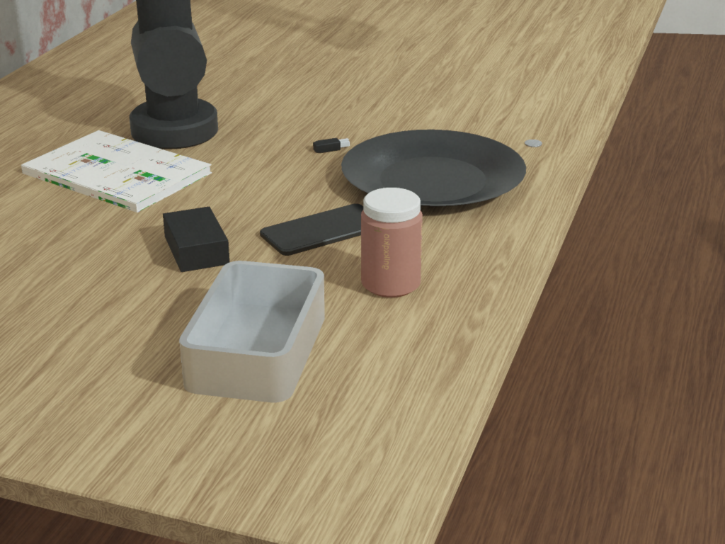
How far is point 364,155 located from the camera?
1.707m

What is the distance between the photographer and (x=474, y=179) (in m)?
1.665

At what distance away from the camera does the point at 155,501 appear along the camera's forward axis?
1080 mm

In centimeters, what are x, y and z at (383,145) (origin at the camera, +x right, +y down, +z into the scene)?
(3.0, -18.2, 173.6)

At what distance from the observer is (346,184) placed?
65.41 inches

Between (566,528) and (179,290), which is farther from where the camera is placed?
(566,528)

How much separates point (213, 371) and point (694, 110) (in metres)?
2.978

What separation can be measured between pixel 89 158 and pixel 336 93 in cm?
44.9

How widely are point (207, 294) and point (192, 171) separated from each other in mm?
417

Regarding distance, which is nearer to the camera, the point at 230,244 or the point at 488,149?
the point at 230,244

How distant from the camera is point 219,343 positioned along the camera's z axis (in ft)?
4.277

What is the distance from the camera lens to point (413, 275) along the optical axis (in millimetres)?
1384

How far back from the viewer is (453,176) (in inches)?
65.88

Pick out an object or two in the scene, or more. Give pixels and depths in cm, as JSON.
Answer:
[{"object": "bin", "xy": [255, 324], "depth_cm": 133.8}, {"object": "plug", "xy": [330, 144], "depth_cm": 175.2}]

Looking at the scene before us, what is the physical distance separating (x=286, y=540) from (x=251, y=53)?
1.272 metres

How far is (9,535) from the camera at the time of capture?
211.7 cm

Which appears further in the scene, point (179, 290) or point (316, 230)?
point (316, 230)

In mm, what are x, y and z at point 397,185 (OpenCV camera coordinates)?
(48, -118, 1648)
